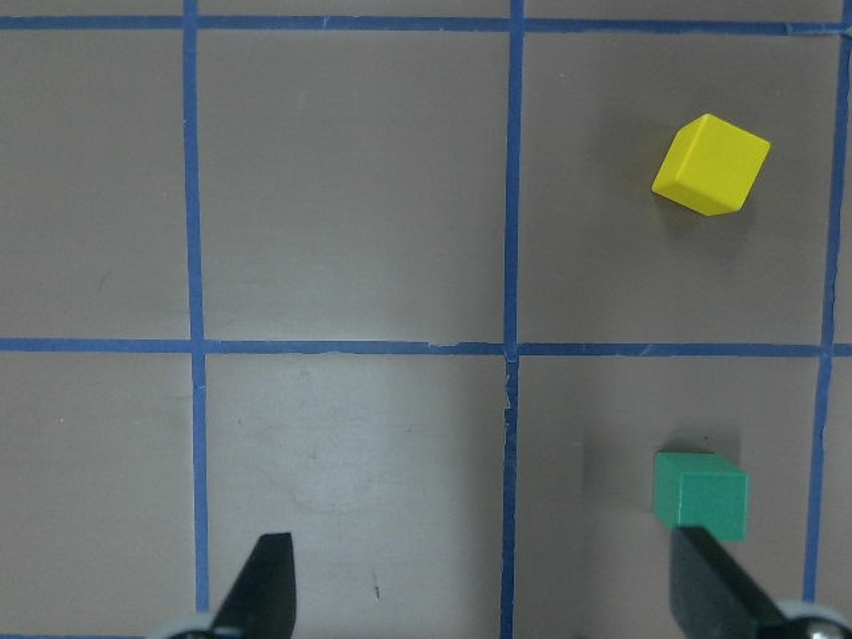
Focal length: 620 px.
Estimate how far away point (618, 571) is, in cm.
49.0
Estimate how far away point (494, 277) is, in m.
0.472
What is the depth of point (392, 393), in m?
0.479
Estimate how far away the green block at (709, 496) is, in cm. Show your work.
True size: about 6.5 cm
Edges: (654, 493), (747, 498)
Size in the image = sqrt((747 - 654)^2 + (498 - 493)^2) = 93 px
Depth = focal length * true size / size in the image = 620 * 6.5 / 93 = 43.3 cm
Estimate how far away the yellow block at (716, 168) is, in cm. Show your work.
True size: about 6.1 cm
Edges: (671, 147), (751, 185)
Size in the image = sqrt((751 - 671)^2 + (185 - 147)^2) = 89 px
Depth = focal length * true size / size in the image = 620 * 6.1 / 89 = 42.5 cm
